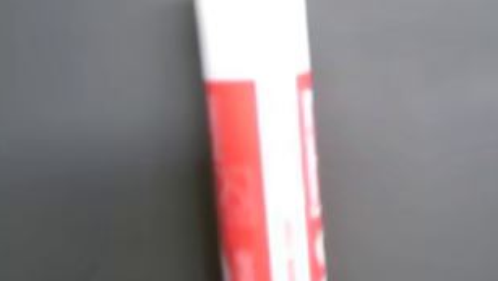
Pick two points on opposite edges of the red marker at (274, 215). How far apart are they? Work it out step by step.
Actual span ≈ 1.6 cm
Opposite edges: (218, 220), (320, 211)
Span in pixels = √((320 − 218)² + (220 − 211)²) = 102 px
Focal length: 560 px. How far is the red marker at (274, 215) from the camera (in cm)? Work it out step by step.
Distance = focal length × actual span ÷ span in pixels = 560 × 1.6 ÷ 102 = 8.8 cm
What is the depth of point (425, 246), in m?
0.104
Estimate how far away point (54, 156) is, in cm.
10.7
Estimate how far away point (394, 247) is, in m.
0.104
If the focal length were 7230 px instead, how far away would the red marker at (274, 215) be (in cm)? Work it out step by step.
Distance = focal length × actual span ÷ span in pixels = 7230 × 1.6 ÷ 102 = 113.4 cm
